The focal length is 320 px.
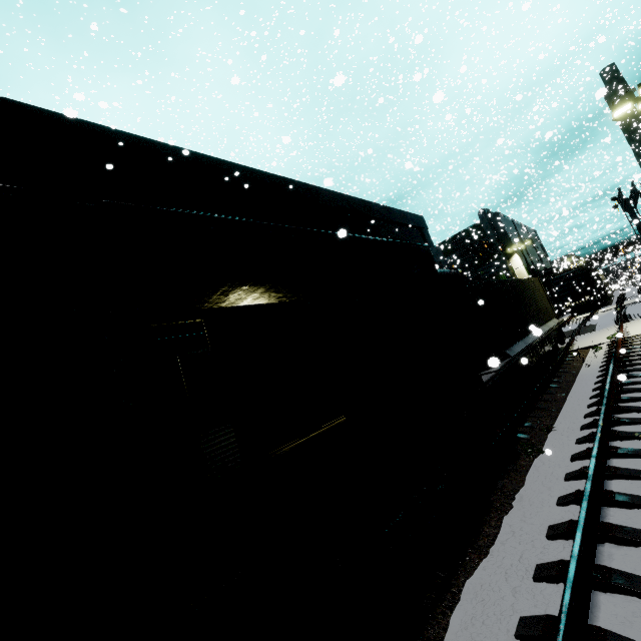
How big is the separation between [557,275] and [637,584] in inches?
1635

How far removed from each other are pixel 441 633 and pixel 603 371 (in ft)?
35.6

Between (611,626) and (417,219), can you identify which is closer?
(611,626)

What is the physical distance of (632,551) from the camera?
3.40 meters

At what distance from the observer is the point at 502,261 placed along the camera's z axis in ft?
127

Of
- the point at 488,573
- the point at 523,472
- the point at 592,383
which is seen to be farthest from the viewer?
the point at 592,383

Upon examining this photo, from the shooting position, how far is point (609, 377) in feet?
28.6

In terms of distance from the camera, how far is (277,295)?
740 cm

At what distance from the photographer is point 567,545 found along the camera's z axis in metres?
3.77

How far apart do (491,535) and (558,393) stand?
7.54m

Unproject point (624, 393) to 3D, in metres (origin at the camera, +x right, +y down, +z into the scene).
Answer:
(7.51, 1.79, 7.92)

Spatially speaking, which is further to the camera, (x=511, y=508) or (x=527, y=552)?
(x=511, y=508)

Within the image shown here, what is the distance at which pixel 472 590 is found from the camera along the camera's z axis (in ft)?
12.3

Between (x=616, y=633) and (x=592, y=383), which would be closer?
(x=616, y=633)

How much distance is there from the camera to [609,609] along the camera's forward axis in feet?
9.46

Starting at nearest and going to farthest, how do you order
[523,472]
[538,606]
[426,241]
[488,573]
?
[538,606]
[488,573]
[523,472]
[426,241]

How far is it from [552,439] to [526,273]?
125ft

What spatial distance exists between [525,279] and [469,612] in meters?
15.9

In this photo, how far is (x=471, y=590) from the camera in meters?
3.76

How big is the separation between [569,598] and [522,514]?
2.24 metres

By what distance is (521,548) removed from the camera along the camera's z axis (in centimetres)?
407

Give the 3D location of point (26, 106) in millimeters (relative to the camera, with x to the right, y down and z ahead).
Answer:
(-6836, -4973, 7453)

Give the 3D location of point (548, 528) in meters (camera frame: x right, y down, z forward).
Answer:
(2.94, 2.68, 4.13)
